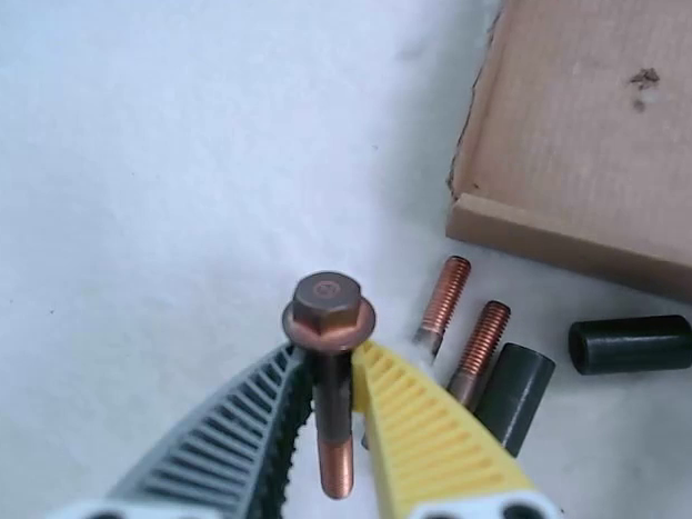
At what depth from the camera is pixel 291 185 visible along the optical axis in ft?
0.660

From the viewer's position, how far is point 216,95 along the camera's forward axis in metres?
0.213

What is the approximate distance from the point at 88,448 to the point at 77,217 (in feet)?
0.298

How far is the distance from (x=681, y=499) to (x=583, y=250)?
0.091 metres

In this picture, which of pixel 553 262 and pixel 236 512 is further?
pixel 553 262

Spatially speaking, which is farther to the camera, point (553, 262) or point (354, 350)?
point (553, 262)

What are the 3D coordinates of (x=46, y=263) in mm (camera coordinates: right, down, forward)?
(-121, 2, 204)

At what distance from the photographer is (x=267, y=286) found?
193 mm

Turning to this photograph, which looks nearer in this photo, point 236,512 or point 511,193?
point 236,512

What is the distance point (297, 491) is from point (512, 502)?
0.118 m

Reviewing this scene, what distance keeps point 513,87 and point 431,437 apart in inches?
6.08

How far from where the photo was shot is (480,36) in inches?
8.13

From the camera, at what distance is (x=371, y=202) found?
0.644 feet

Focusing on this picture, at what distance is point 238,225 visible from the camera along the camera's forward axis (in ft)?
0.656

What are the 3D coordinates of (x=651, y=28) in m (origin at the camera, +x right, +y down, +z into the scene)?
(0.120, -0.091, 0.197)

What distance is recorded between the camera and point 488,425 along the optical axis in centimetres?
16.0

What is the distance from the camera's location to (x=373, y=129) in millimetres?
203

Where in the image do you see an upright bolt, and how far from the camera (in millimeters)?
[330,317], 109 millimeters
